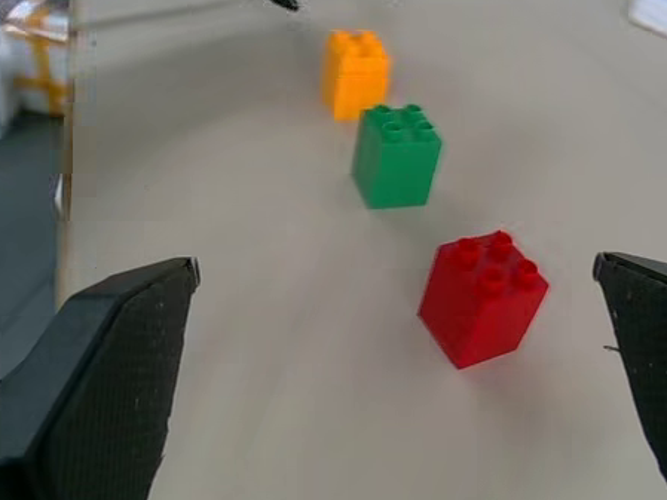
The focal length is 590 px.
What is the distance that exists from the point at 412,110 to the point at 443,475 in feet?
0.550

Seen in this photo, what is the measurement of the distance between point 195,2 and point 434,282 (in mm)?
333

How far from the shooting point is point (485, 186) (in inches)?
12.12

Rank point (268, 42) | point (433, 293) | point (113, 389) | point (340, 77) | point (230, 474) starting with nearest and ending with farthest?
point (113, 389) → point (230, 474) → point (433, 293) → point (340, 77) → point (268, 42)

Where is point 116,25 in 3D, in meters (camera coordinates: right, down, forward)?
(-0.145, -0.151, 0.403)

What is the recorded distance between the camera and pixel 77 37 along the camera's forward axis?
0.380m

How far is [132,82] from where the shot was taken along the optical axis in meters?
0.348

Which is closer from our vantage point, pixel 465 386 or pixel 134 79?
pixel 465 386

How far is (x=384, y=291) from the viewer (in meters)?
0.242

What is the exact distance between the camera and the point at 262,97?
1.149ft

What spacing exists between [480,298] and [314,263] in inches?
3.21

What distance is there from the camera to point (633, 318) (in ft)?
0.292

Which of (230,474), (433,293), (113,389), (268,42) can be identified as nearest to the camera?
(113,389)

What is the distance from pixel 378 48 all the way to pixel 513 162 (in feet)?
0.327

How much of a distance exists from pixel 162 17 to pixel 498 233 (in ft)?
1.044

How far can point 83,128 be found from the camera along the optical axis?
0.305 metres

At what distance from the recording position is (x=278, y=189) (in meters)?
0.288

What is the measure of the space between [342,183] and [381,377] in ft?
0.387

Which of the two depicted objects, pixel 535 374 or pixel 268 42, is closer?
pixel 535 374

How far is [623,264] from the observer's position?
0.306 feet

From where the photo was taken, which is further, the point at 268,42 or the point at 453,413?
the point at 268,42

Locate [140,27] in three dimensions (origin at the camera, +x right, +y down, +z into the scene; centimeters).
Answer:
(-13.0, -15.2, 40.6)

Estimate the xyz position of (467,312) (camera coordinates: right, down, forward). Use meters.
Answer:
(0.047, 0.022, 0.202)
